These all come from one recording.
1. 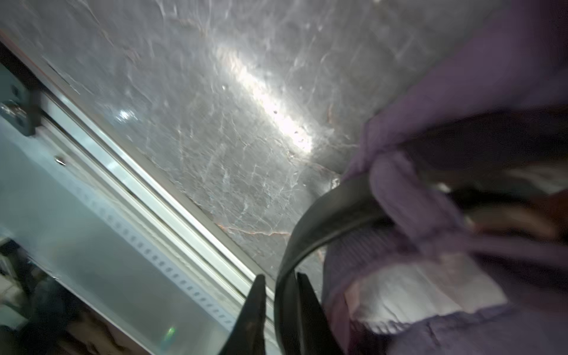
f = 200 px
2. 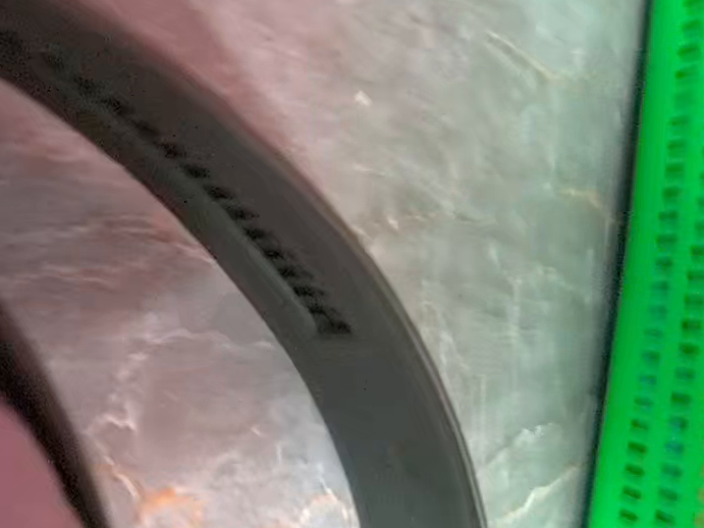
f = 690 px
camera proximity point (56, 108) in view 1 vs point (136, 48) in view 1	Point (136, 48) in view 1.
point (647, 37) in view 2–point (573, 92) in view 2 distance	5.3 cm.
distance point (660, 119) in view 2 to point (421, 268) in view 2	11.0 cm.
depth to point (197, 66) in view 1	12.0 cm.
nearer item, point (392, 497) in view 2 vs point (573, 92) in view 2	Point (392, 497) in view 2.
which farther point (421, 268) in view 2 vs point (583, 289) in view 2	Point (583, 289) in view 2.
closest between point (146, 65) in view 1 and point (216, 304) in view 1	Point (146, 65) in view 1.
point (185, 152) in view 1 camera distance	15.6 cm.
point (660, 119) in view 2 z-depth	25.2 cm.
